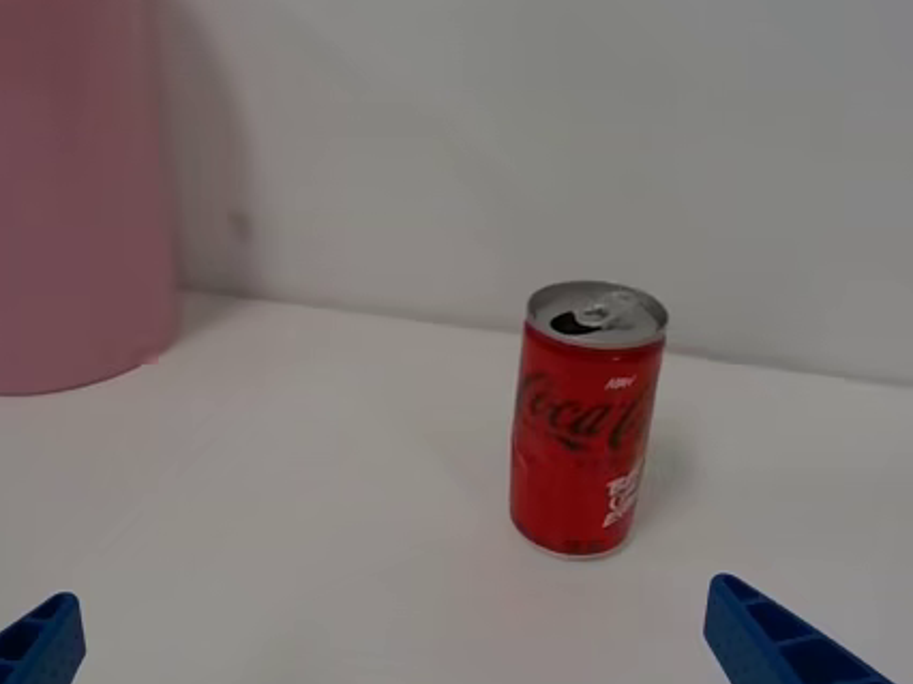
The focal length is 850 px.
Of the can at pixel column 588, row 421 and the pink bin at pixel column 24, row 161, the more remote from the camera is the pink bin.
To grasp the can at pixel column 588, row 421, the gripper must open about 5.1 centimetres.
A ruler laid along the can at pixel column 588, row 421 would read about 11.0 centimetres.
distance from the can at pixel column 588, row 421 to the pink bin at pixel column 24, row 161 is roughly 28.8 centimetres
